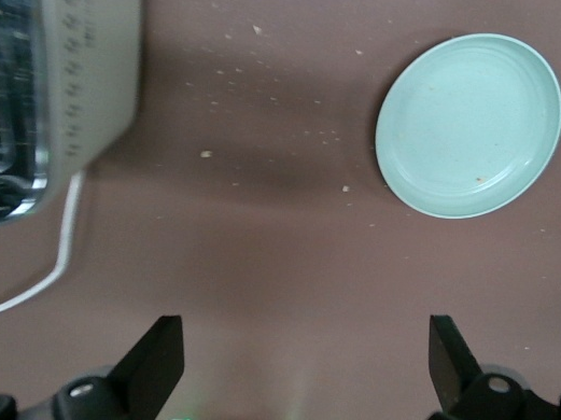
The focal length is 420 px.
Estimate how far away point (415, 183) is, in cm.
45.7
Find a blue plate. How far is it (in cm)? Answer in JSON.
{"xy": [467, 128], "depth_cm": 44.4}
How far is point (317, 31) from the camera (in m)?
0.39
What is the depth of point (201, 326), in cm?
51.1
